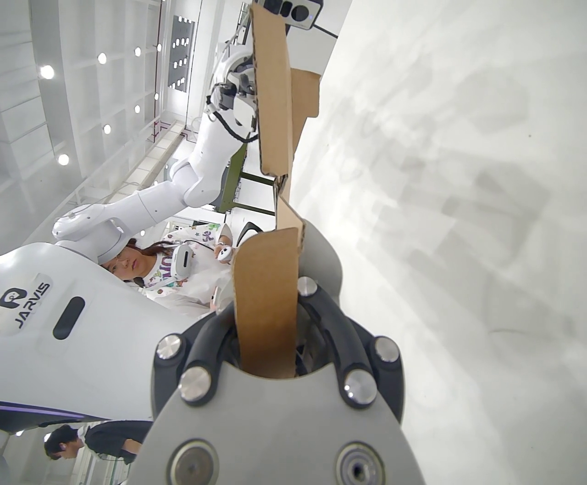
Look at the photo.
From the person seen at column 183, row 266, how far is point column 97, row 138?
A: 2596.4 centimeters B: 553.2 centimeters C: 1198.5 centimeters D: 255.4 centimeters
B
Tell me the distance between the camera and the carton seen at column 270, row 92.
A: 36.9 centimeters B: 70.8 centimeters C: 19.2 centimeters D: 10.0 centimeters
D
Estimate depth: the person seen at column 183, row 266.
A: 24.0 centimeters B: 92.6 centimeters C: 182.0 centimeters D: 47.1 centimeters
B
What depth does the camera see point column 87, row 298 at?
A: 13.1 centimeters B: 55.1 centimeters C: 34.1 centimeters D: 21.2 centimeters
C
